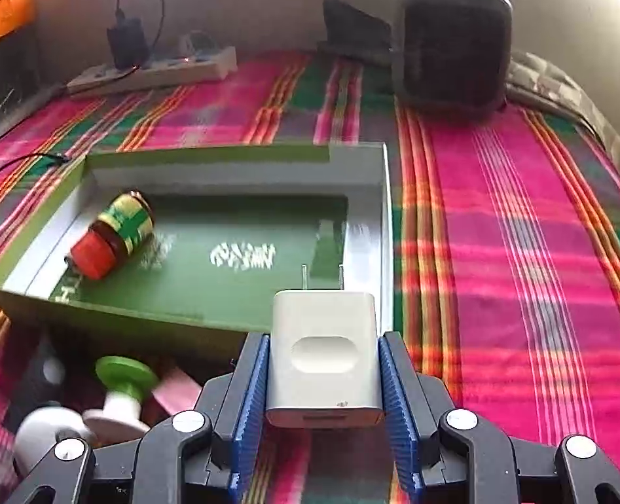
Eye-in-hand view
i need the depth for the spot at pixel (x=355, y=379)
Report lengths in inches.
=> Along the camera's viewing axis, the spot at pixel (x=355, y=379) is 4.2 inches out.
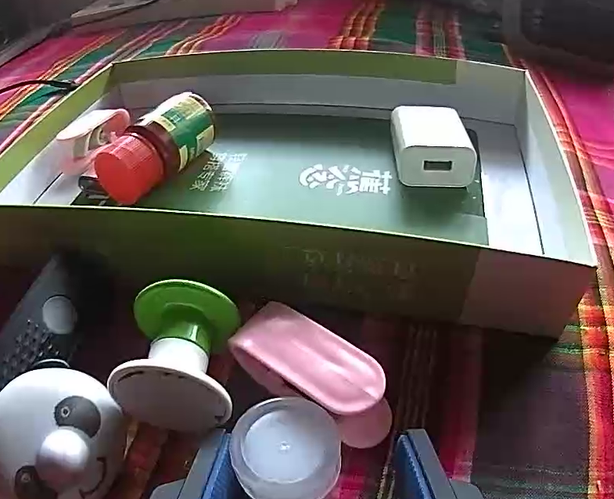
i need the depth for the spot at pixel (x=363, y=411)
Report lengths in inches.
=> Along the camera's viewing axis, the spot at pixel (x=363, y=411) is 4.3 inches out.
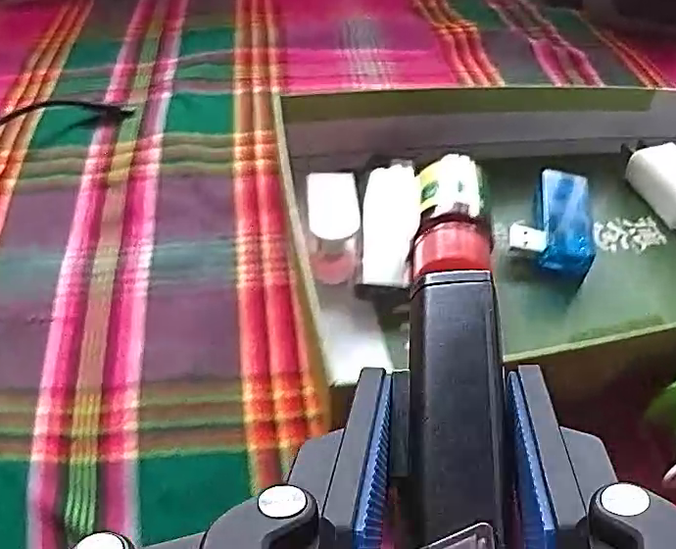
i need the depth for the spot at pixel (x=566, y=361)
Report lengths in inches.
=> Along the camera's viewing axis, the spot at pixel (x=566, y=361) is 6.9 inches out.
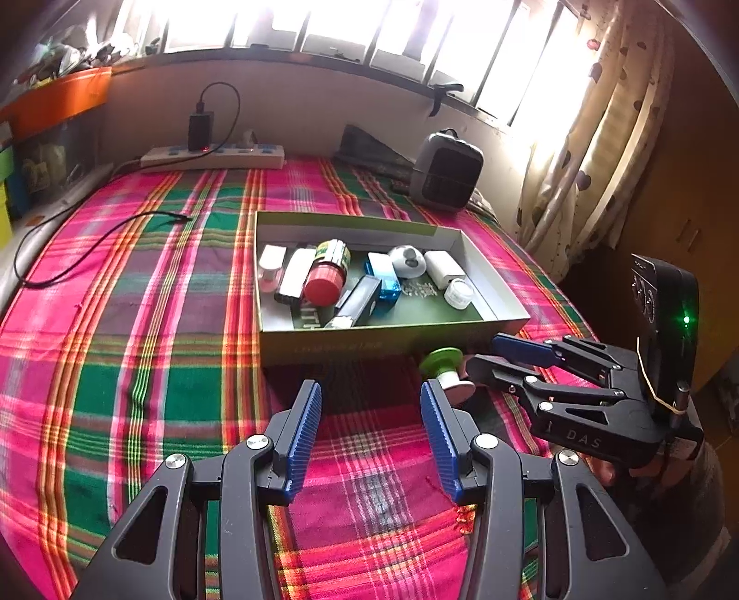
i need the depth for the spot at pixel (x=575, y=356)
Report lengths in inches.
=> Along the camera's viewing axis, the spot at pixel (x=575, y=356) is 6.8 inches out.
